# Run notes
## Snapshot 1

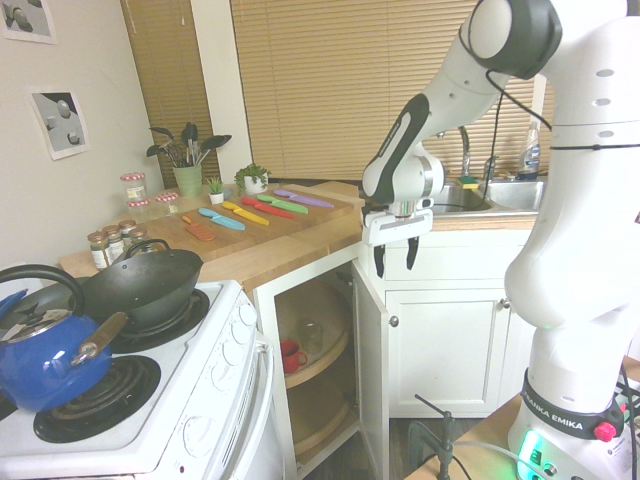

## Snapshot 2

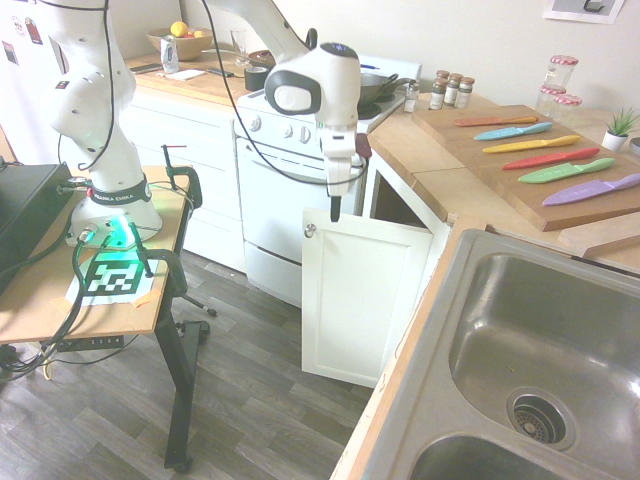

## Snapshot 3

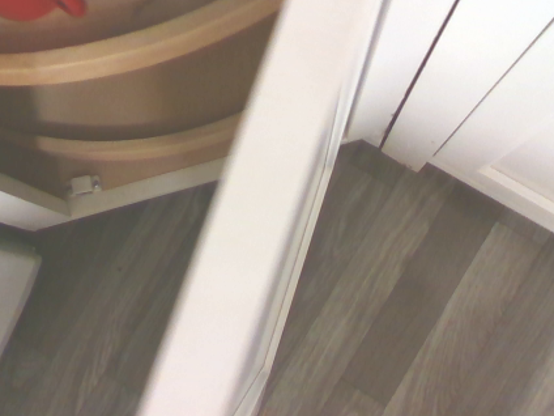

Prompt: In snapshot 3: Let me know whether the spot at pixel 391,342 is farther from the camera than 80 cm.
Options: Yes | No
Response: Yes

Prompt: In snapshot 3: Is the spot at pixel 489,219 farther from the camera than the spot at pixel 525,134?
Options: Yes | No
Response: Yes

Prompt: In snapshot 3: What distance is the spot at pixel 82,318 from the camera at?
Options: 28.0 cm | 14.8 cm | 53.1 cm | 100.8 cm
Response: 100.8 cm

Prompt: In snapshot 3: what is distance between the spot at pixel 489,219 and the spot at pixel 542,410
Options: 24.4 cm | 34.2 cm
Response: 24.4 cm

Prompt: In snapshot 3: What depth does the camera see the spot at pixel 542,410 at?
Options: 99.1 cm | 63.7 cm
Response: 99.1 cm

